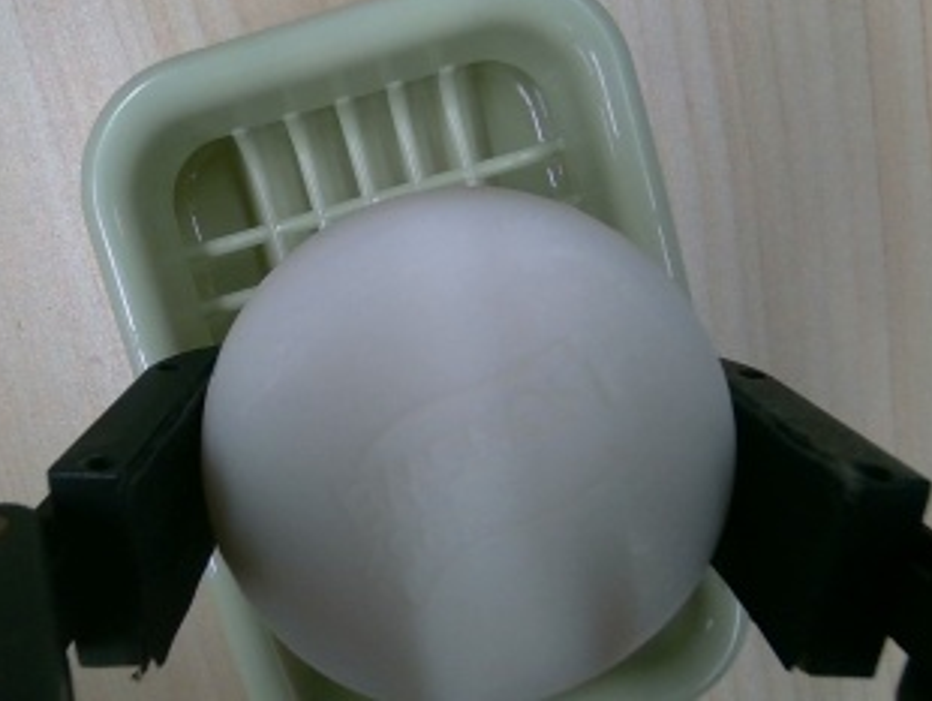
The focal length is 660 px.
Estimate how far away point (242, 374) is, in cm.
6.9
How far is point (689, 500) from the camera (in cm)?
7.0
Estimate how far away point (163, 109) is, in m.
0.093
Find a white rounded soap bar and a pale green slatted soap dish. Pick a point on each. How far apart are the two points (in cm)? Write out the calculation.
White rounded soap bar: at (470, 425), depth ≈ 6.5 cm
Pale green slatted soap dish: at (401, 82), depth ≈ 10.2 cm
Difference across the image ≈ 4.9 cm
Depth difference = 10.2 - 6.5 = 3.7 cm
Distance = √(difference across the image² + depth difference²) = √(4.9² + 3.7²) = 6.1 cm
